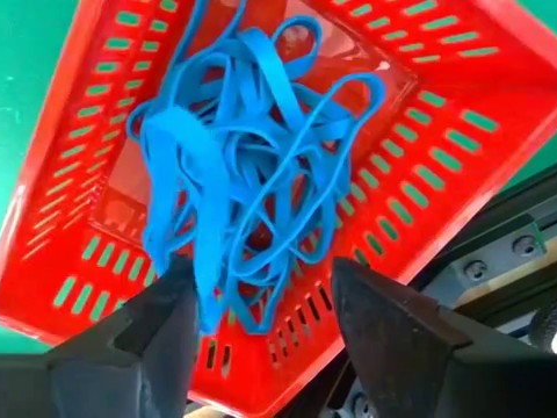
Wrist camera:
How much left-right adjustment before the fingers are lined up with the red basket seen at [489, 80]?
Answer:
Best guess: 62 millimetres to the right.
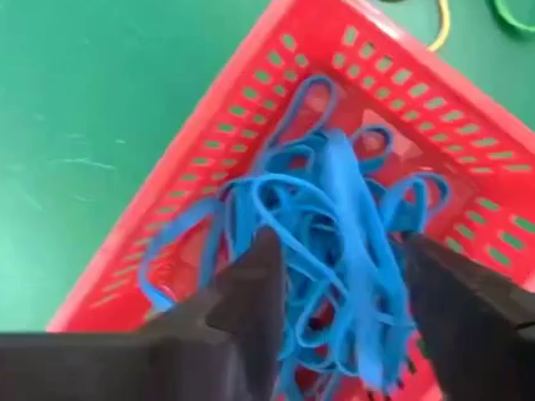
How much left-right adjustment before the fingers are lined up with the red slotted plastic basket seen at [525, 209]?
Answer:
Best guess: 64 millimetres to the right.
